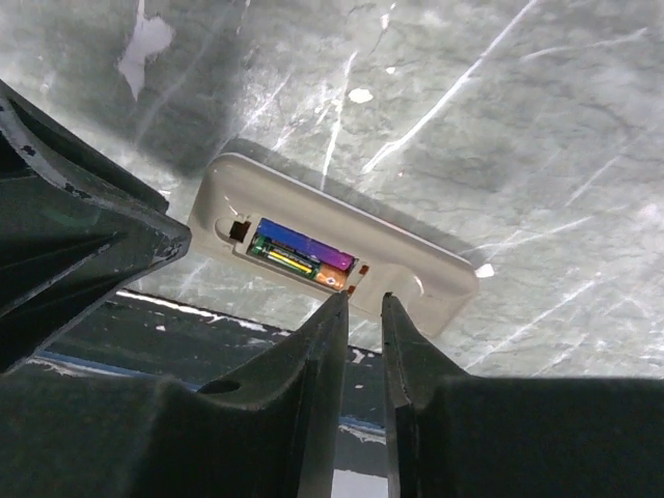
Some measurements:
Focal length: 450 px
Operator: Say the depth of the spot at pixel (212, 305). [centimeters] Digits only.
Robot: 24.7
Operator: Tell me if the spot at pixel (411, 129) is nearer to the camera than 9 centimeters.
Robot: No
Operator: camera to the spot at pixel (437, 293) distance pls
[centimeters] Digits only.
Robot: 20.4
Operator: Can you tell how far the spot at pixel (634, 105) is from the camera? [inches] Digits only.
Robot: 6.7
